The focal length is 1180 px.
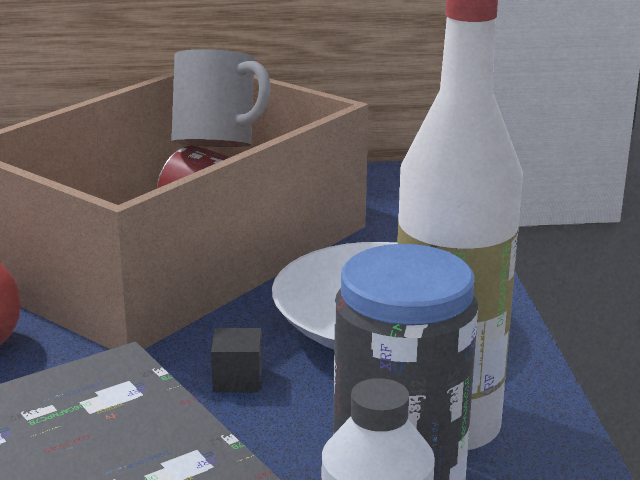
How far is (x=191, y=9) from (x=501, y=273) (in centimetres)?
56.0

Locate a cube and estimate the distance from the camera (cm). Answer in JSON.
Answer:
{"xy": [236, 360], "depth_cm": 83.2}

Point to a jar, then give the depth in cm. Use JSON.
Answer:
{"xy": [411, 341], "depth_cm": 65.3}

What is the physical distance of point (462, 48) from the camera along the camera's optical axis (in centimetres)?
68.6

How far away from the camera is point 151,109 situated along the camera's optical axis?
1.104m

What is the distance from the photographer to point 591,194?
2833 millimetres

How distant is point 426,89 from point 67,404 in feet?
1.956

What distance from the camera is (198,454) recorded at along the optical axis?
2.410 feet

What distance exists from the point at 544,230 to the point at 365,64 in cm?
169.9

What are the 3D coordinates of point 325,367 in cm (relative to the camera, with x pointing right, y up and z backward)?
(0.4, -9.5, -87.4)

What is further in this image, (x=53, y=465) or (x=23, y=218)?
(x=23, y=218)

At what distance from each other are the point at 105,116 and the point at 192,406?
0.372 metres

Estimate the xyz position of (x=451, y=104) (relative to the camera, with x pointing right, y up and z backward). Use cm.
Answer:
(7.8, 8.1, -70.1)

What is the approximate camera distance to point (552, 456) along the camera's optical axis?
30.57 inches

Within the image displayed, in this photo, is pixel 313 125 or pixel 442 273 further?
pixel 313 125

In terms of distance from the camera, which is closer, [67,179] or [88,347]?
[88,347]

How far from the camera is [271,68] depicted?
1.209m

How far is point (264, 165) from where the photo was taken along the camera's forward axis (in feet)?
3.120

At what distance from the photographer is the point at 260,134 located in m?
1.130
